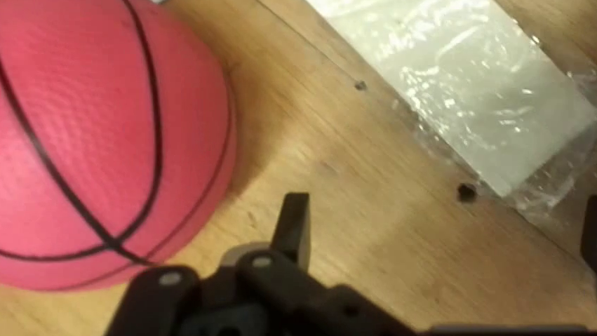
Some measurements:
**Which one is more in the foreground, the spot at pixel x=34, y=294 or the spot at pixel x=215, y=193?**
The spot at pixel x=215, y=193.

**I want to know how far the spot at pixel x=353, y=240 is from the spot at pixel x=501, y=211. No need to be exact. Spell it out.**
Three inches.

**Is it more than 5.4 inches from the camera to the spot at pixel x=501, y=211? Reply YES or NO.**
YES.

**Work out how far the spot at pixel x=353, y=240 is from the camera's viewpoint. No need to be exact. Spell it out.**
Ten inches.

**Check which of the spot at pixel x=43, y=124 and the spot at pixel x=264, y=309 is farther from the camera.**
The spot at pixel x=43, y=124.

